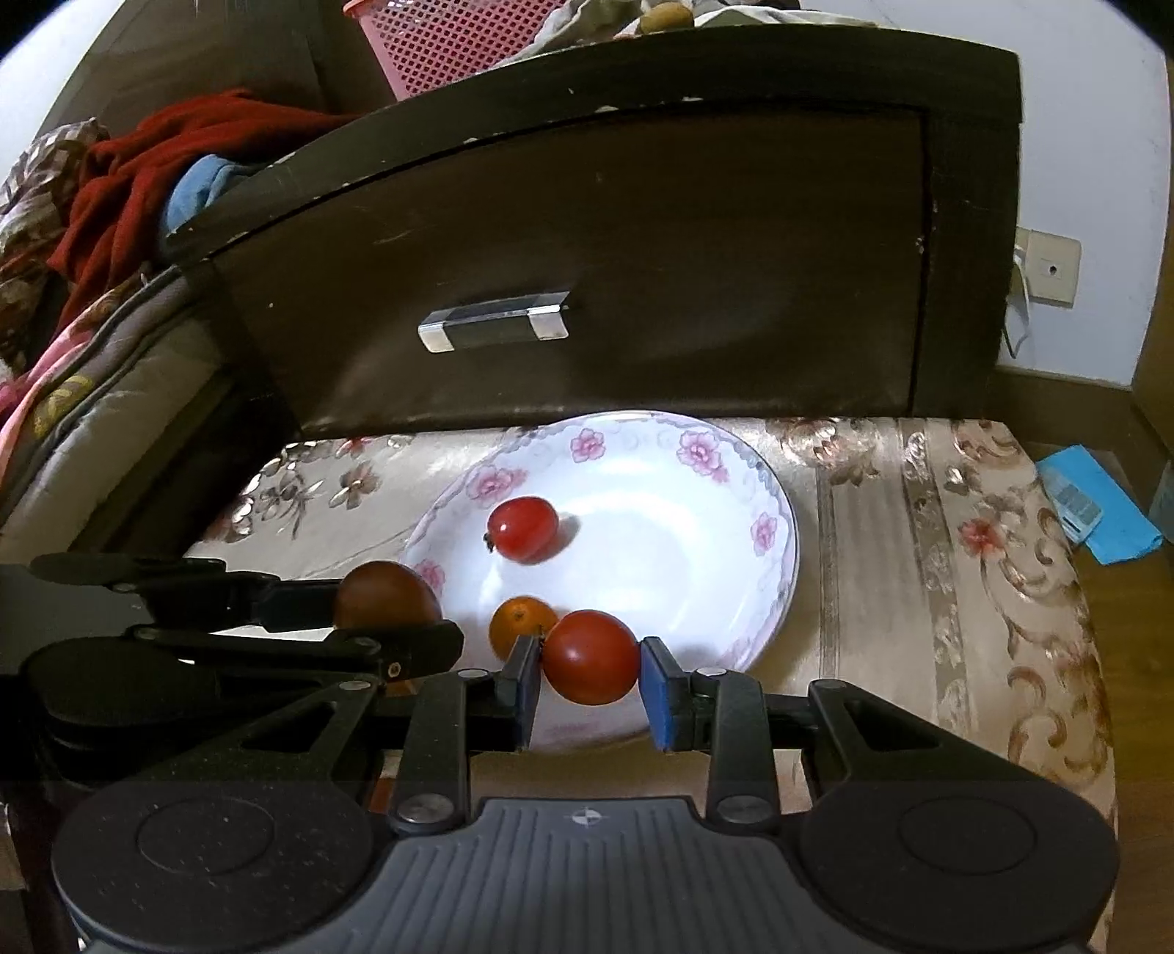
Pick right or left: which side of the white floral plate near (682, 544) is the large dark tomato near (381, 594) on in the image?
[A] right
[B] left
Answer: B
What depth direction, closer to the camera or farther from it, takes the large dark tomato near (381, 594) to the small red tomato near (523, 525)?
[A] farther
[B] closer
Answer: A
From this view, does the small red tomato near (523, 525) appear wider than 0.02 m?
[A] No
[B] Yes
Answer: B
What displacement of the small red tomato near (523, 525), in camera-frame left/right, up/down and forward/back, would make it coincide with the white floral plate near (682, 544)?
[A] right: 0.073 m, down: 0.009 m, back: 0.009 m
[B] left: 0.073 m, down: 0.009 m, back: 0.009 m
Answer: A
